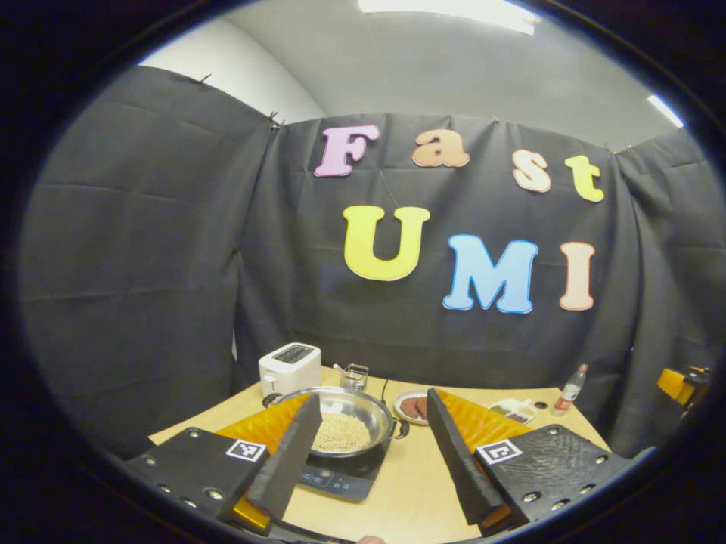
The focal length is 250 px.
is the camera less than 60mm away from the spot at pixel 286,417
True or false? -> false
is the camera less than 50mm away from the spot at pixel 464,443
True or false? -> false
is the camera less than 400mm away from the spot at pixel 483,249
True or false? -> false
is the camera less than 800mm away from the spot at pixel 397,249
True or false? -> false
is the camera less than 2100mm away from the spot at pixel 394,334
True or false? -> true
